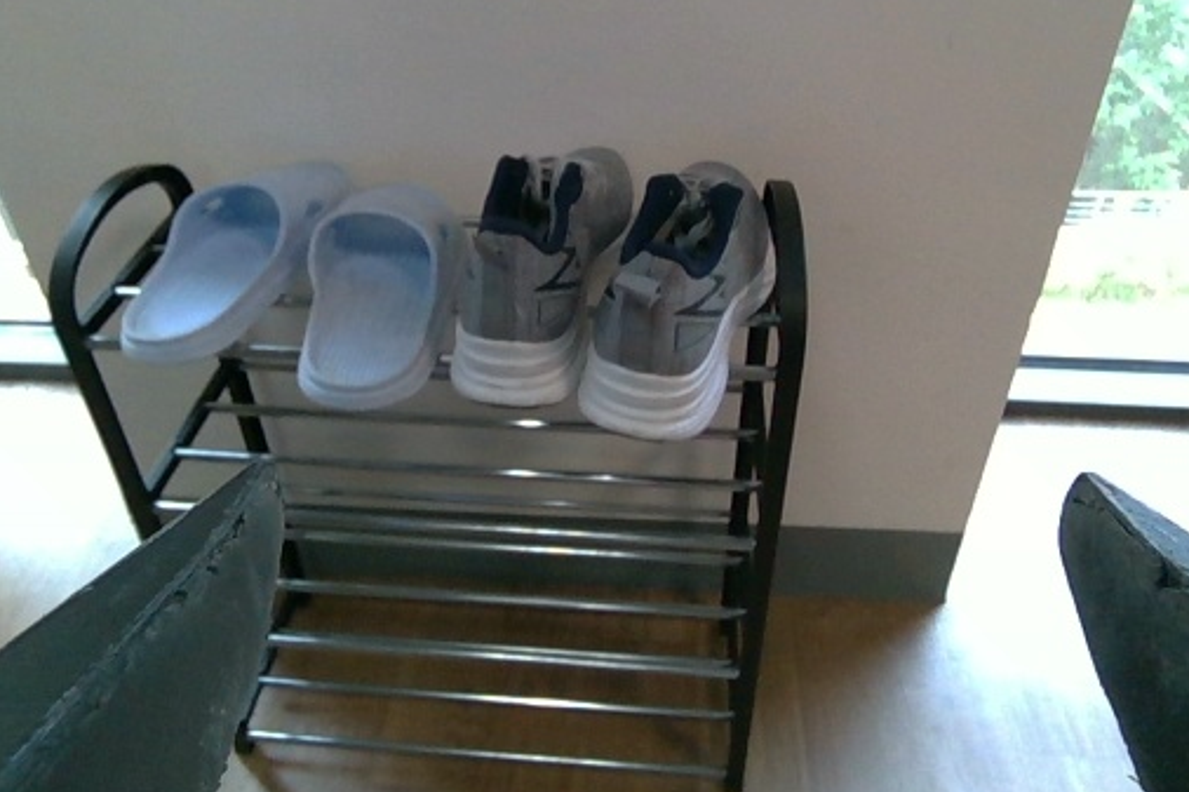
max dimension of the grey sneaker located at (558,210) (cm) = 14.8
gripper opening for the grey sneaker located at (558,210) (cm) = 6.8
distance from camera to the grey sneaker located at (558,210) (cm) = 51.2
